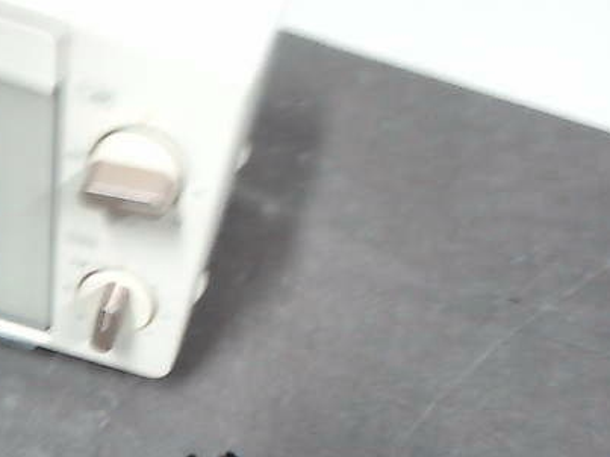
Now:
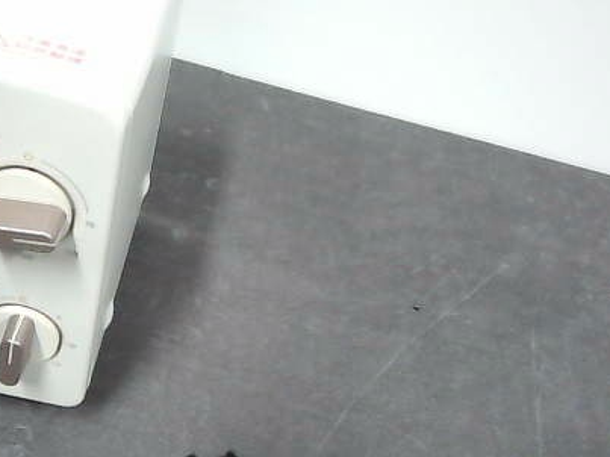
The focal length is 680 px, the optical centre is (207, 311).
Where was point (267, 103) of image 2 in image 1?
[364, 77]
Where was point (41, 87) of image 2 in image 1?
[163, 49]
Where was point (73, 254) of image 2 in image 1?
[175, 224]
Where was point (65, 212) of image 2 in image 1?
[173, 180]
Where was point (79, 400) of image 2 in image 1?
[166, 371]
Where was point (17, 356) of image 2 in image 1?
[111, 323]
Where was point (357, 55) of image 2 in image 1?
[465, 29]
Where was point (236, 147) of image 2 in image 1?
[331, 122]
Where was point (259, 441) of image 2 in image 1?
[343, 427]
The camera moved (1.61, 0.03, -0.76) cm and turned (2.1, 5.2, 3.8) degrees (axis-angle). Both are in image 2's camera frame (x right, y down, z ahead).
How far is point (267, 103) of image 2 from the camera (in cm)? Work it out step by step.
Same point in image 1: (364, 77)
Lens distortion: small
Without the rotation = (364, 77) rotated by (-2.1, -5.2, -3.8) degrees = (284, 100)
Shift in x = 284 − 267 = 17 px
Pixels from centre = 284 − 207 = 77 px
Depth = (focal length × move right − pixels from centre × move ahead) / shift = (680 × 1.61 − 77 × (-0.76)) / 17 = (1094.8 − (-58.52)) / 17 = 1153.32 / 17 = 67.8 cm
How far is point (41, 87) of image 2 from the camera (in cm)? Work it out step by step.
Same point in image 1: (163, 49)
Lens distortion: small
Without the rotation = (163, 49) rotated by (-2.1, -5.2, -3.8) degrees = (85, 80)
Shift in x = 85 − 41 = 44 px
Pixels from centre = 85 − 207 = -122 px
Depth = (focal length × move right − pixels from centre × move ahead) / shift = (680 × 1.61 − (-122) × (-0.76)) / 44 = (1094.8 − 92.72) / 44 = 1002.08 / 44 = 22.8 cm
